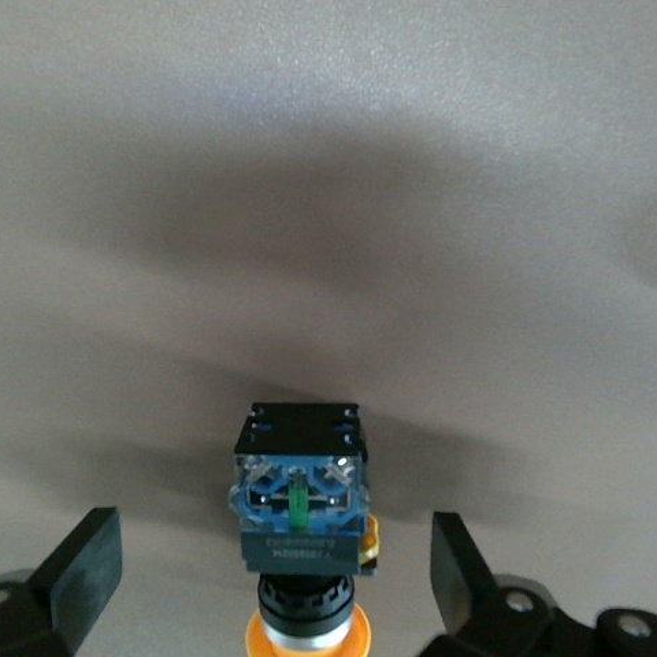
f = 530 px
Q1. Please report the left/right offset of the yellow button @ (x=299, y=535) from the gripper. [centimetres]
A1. right by 0.6

